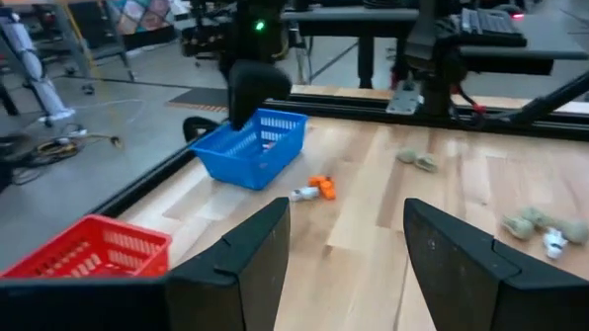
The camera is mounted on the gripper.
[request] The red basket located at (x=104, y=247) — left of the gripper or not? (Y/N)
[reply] Y
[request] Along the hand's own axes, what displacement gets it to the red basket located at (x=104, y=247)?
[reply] left 23.3 centimetres, then down 14.6 centimetres, then forward 17.9 centimetres
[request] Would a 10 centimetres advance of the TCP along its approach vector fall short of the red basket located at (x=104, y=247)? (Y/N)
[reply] Y
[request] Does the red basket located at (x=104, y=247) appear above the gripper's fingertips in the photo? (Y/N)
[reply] N
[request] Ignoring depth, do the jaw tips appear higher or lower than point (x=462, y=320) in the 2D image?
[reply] higher
